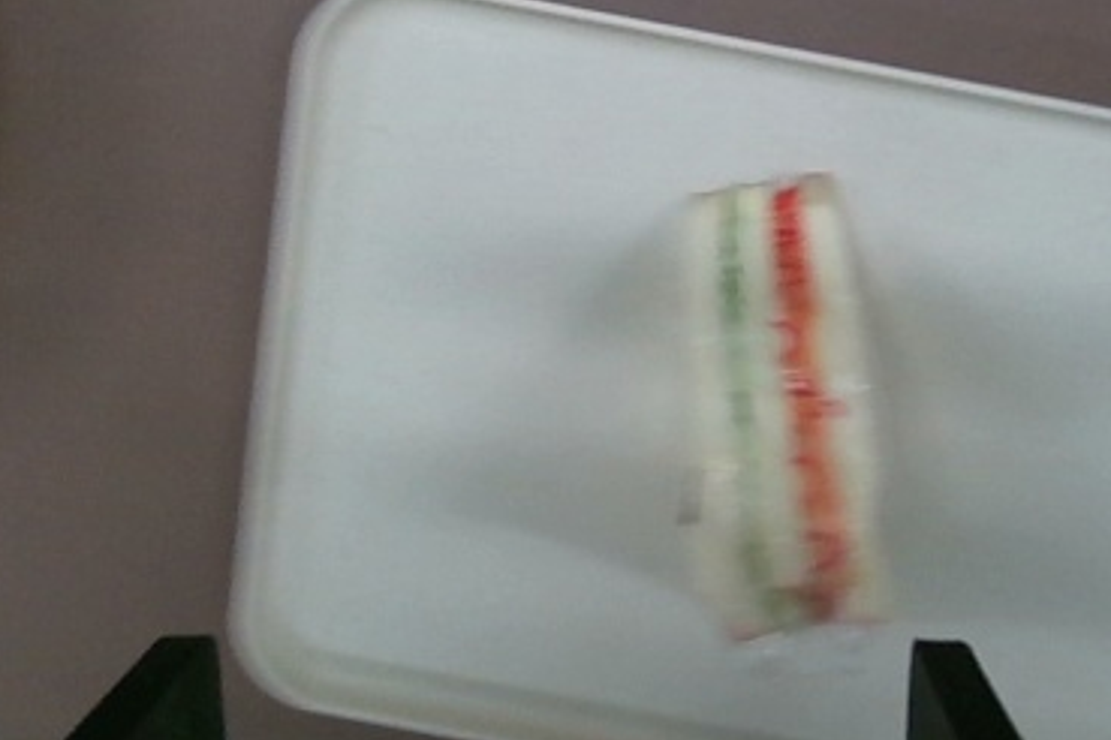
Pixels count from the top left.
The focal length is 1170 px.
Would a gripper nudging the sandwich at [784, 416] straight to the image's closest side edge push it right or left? right
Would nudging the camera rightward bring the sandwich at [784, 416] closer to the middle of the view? yes
